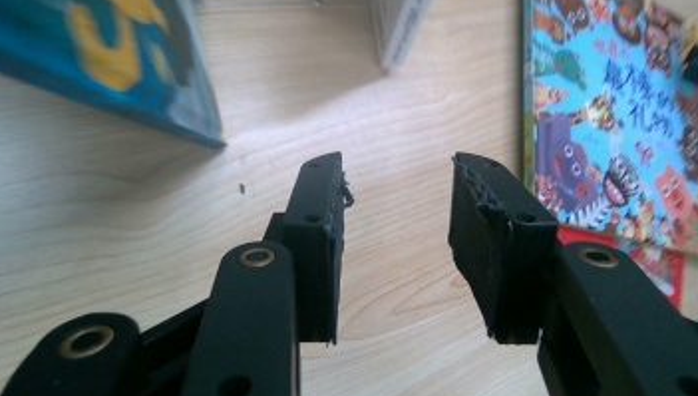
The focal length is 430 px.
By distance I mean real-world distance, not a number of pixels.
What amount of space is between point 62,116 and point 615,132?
40.5 cm

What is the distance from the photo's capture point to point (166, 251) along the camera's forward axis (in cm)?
22.9

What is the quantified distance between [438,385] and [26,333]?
0.746ft

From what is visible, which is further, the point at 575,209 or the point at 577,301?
the point at 575,209

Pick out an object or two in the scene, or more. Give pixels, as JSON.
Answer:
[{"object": "blue book", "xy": [84, 34]}]

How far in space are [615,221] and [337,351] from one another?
0.251m

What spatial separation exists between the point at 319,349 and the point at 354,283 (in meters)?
0.043

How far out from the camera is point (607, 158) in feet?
1.170

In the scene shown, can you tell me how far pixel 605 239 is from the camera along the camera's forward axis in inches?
13.80

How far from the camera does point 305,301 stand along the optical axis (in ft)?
0.259

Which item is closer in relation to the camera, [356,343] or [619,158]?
[356,343]

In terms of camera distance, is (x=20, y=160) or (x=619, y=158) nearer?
(x=20, y=160)

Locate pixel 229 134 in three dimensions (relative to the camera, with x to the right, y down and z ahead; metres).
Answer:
(-0.070, -0.037, 0.253)

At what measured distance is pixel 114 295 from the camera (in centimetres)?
21.7

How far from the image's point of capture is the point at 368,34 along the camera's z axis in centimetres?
30.5

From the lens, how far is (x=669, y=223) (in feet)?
1.231

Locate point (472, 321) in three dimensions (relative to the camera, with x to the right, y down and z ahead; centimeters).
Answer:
(8.5, 8.5, 29.8)

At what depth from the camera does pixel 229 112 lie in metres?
0.255
